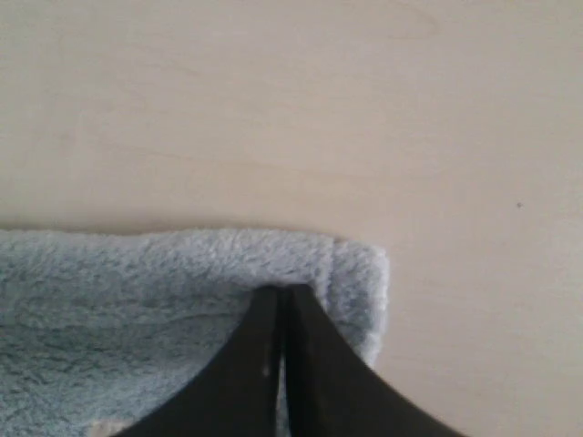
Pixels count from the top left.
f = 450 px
* **the towel at pixel (137, 291) distance to camera:** 11.3 cm
* **pixel (39, 290) distance to camera:** 11.1 cm
* **sensor-to-pixel (146, 324) distance:** 11.5 cm
